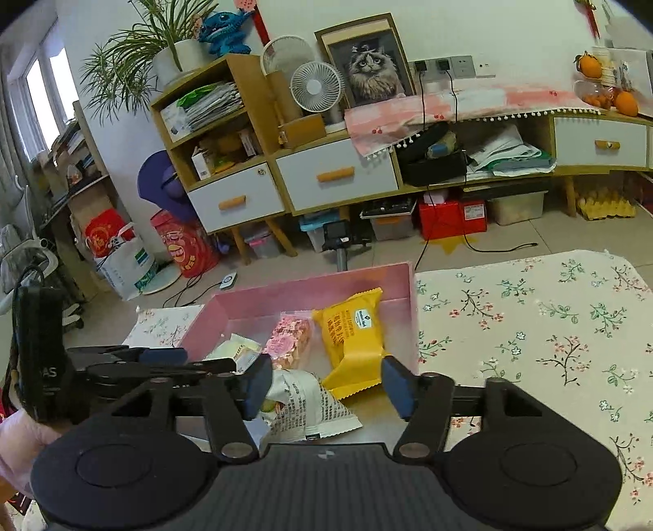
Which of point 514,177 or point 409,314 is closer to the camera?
point 409,314

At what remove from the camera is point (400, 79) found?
2.907ft

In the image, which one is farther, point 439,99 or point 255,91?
point 255,91

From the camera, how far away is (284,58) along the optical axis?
89.6 centimetres

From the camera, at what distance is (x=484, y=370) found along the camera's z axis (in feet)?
0.728

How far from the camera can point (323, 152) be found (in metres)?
0.885

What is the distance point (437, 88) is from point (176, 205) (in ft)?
3.756

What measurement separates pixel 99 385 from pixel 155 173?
1222mm

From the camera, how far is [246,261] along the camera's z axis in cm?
126.3

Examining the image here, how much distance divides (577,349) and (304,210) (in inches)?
37.08

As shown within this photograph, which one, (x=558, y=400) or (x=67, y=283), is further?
(x=67, y=283)

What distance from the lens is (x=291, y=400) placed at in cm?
19.3

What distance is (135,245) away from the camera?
141.5 cm

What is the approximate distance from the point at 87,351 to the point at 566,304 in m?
0.458

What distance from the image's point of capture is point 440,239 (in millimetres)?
976

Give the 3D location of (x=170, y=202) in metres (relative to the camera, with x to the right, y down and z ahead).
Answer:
(-0.676, -0.372, 1.143)

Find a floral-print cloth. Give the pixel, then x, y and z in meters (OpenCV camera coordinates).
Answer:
[531, 327], at (0.188, 0.035, 0.234)

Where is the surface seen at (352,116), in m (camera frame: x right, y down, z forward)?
(0.077, -0.559, 0.868)
